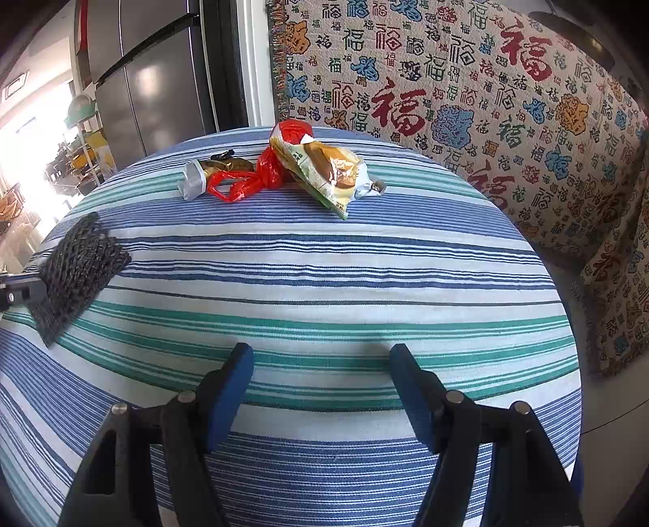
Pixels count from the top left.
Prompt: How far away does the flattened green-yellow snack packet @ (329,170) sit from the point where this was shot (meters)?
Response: The depth is 0.16 meters.

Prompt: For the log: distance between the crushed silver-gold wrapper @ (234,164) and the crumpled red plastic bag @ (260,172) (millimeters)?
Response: About 37 millimeters apart.

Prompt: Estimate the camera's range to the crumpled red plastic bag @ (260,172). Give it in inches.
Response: It's about 8 inches away.

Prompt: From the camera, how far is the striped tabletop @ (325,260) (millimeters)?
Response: Maybe 165 millimeters.

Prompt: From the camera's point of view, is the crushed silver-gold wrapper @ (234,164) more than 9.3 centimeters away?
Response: yes

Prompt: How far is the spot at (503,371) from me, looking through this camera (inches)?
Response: Roughly 4 inches from the viewpoint.

